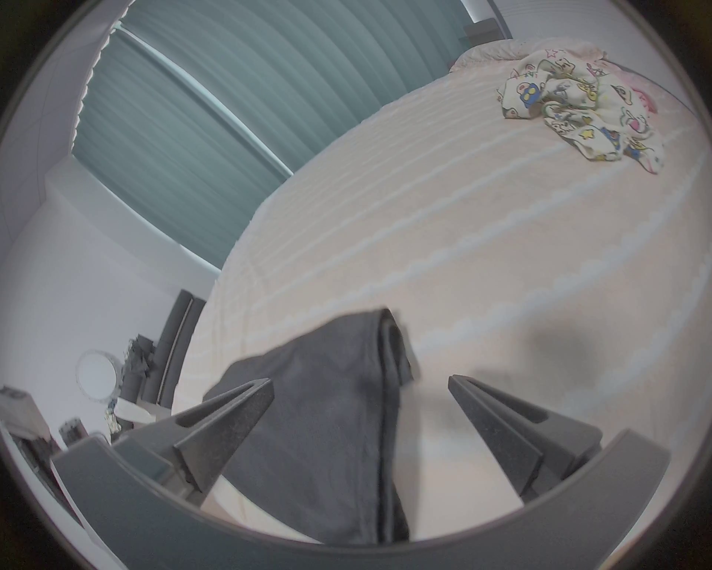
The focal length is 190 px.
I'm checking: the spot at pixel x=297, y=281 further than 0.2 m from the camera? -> Yes
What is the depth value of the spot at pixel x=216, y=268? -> That's 209.4 cm.
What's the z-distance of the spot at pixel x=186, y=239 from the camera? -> The depth is 172.0 cm.
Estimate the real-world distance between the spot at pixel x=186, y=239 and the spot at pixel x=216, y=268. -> Somewhere around 51.5 cm.
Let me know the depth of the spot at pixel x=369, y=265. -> 23.7 cm from the camera.
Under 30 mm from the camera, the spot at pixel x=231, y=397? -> No
